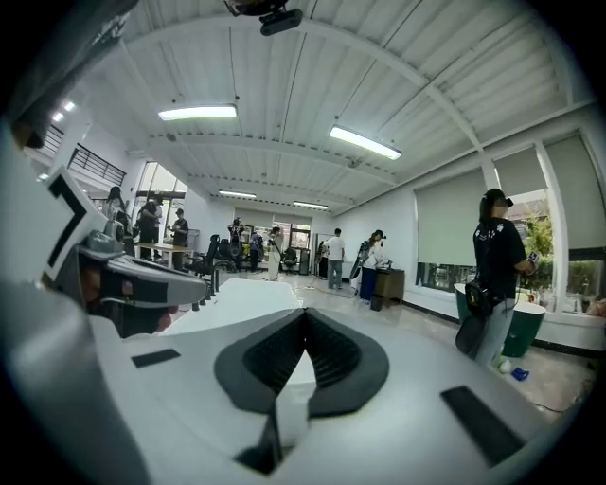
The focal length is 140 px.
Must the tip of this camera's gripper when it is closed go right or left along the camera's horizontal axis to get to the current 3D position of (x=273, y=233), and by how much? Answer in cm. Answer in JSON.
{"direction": "left", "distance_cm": 83.5}

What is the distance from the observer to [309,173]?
3.438 metres

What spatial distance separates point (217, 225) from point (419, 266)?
21.904 ft

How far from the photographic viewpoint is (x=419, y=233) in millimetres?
2626

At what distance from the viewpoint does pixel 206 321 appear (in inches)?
25.82

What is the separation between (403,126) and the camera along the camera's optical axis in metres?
1.532

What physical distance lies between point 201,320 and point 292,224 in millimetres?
4901

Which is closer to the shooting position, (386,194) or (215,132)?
(215,132)

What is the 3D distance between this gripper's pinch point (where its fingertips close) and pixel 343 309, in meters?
2.765

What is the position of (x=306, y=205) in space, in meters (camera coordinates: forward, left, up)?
(4.805, -0.045, 1.208)

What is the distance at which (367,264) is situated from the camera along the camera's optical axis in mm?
2821

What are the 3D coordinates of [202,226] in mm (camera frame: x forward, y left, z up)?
(5113, 4219, 552)

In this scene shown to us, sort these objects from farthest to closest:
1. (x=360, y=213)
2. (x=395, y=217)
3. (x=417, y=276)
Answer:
(x=360, y=213)
(x=395, y=217)
(x=417, y=276)

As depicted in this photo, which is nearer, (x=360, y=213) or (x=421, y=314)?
(x=421, y=314)

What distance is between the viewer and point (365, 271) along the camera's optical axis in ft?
9.336

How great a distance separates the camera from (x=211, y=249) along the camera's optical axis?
269.6cm

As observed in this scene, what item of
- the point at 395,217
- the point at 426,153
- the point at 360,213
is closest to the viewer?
the point at 426,153

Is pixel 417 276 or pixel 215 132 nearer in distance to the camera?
pixel 215 132

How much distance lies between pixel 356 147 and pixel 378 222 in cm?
228.9

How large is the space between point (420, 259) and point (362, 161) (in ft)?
7.866

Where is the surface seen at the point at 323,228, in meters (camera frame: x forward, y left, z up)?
(5.481, -0.711, 0.448)

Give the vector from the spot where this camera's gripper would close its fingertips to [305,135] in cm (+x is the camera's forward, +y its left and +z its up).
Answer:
(202.2, -1.3, 184.1)

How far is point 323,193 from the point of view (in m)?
4.549

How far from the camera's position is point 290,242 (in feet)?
17.760

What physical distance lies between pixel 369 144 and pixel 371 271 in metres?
2.335

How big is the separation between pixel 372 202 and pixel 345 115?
300.7 cm

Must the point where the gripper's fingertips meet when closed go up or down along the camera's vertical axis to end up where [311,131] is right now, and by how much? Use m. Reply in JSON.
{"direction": "up", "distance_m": 1.840}
